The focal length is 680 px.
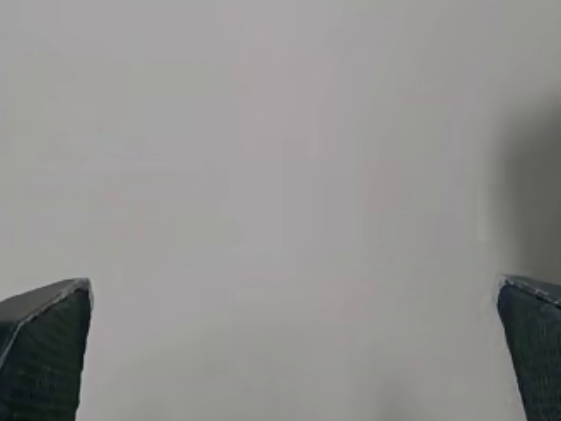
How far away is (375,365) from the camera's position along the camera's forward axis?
0.632ft

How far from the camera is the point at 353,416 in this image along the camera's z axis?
19.3 centimetres

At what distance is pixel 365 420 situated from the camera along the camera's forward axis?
0.626ft

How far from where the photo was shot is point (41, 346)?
0.079 meters

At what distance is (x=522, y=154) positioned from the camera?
183 millimetres

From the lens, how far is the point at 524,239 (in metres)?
0.177

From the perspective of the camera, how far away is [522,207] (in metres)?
0.180
